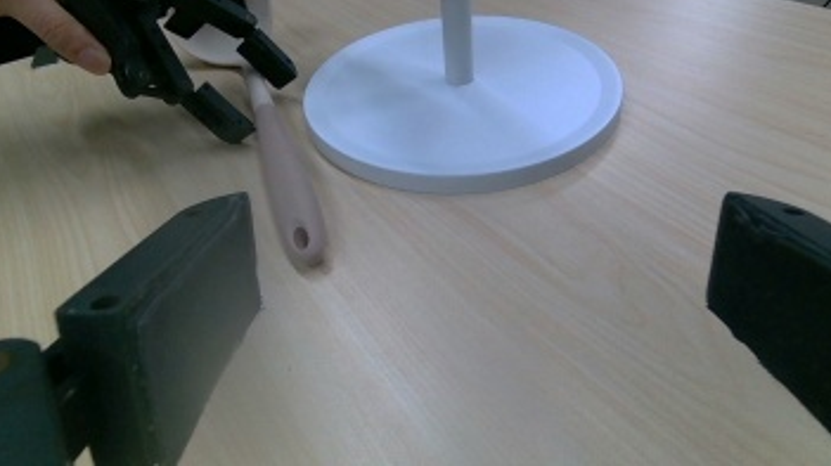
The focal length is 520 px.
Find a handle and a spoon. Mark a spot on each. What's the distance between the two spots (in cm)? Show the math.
Handle: at (294, 204), depth ≈ 24.9 cm
Spoon: at (211, 46), depth ≈ 39.8 cm
Difference across the image ≈ 15.7 cm
Depth difference = 39.8 - 24.9 = 14.9 cm
Straight-line distance = sqrt(difference across the image^2 + depth difference^2) = sqrt(15.7^2 + 14.9^2) = 21.6 cm
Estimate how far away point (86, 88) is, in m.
0.401
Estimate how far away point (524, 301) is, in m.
0.216
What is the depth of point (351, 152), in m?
0.288
